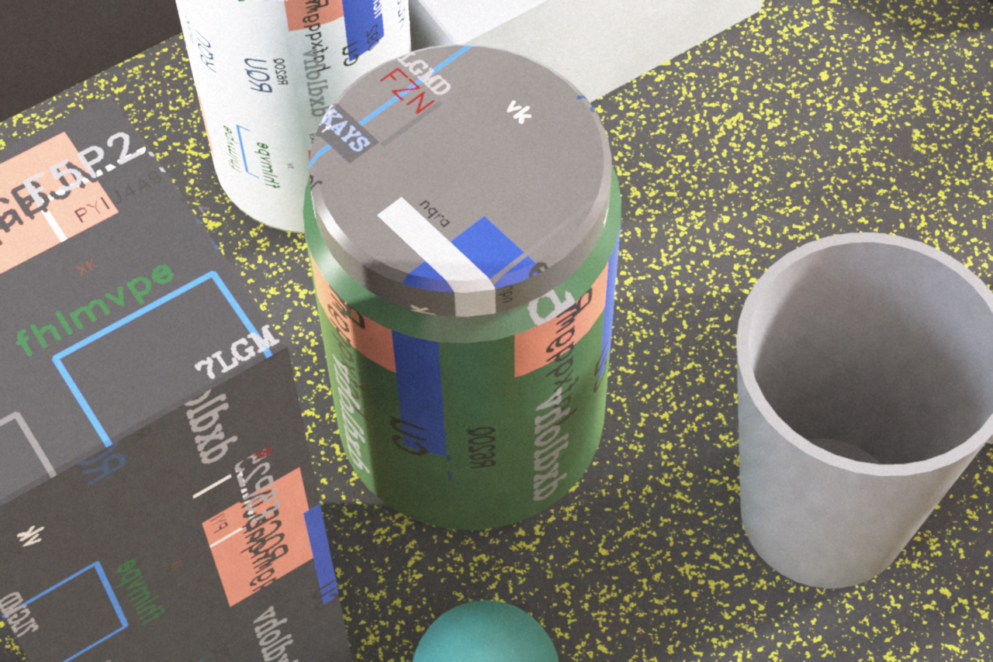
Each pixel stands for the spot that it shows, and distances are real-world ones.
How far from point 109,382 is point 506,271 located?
0.116 m

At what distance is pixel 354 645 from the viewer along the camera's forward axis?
0.544 meters

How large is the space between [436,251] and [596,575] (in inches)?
5.62

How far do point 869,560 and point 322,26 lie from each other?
0.686ft

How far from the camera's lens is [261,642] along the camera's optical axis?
46.9 cm

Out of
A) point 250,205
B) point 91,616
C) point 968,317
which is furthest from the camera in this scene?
point 250,205

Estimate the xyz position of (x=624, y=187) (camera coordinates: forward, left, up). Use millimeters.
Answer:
(622, -41, 46)

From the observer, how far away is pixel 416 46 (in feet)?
1.976

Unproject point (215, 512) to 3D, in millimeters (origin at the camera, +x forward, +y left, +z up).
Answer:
(402, 59, -38)

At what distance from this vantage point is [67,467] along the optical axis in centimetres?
35.5

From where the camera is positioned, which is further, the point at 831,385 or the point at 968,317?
the point at 831,385

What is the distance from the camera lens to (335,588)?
1.542 ft

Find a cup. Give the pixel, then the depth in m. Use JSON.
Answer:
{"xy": [859, 391], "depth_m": 0.550}

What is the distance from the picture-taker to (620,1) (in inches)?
23.72

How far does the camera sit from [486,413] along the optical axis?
49.4 centimetres

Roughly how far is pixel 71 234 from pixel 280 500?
0.248 ft

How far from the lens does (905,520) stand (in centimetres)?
50.2
